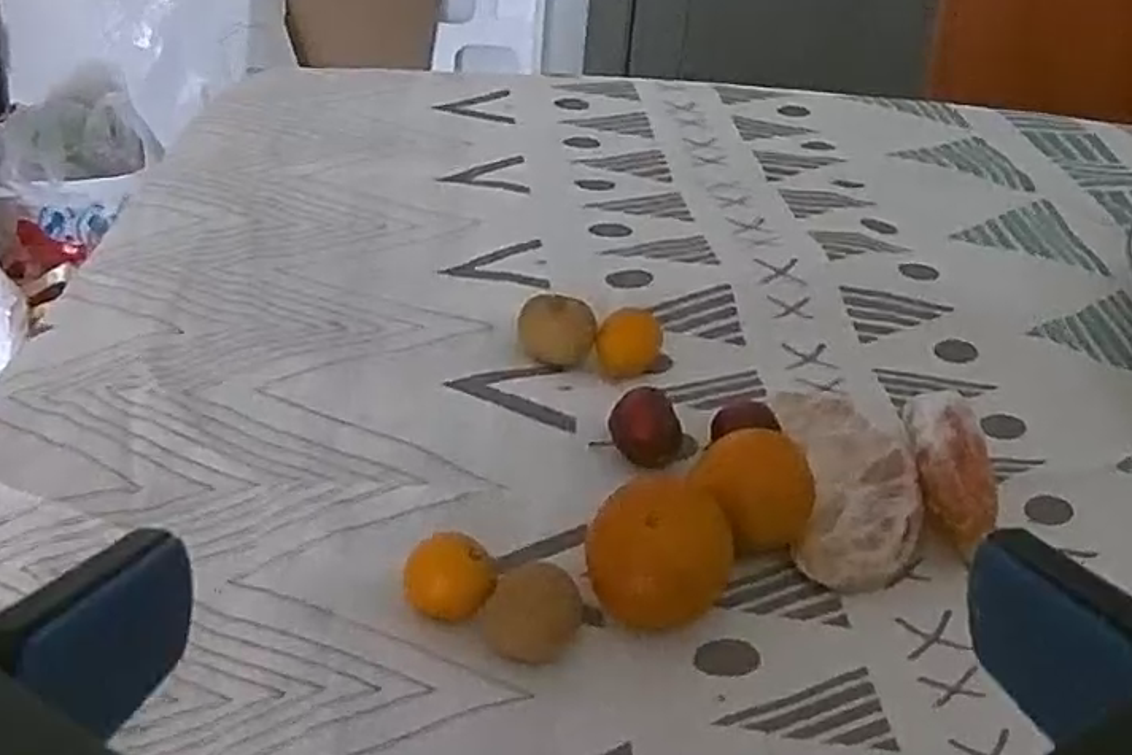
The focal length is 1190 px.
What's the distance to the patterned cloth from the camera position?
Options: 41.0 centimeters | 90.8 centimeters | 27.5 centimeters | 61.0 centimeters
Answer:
41.0 centimeters
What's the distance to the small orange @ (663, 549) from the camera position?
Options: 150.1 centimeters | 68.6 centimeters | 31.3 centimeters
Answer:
31.3 centimeters
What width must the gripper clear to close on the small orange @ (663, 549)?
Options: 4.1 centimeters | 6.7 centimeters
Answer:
4.1 centimeters
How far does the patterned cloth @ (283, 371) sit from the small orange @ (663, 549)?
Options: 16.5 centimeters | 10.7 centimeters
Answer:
16.5 centimeters
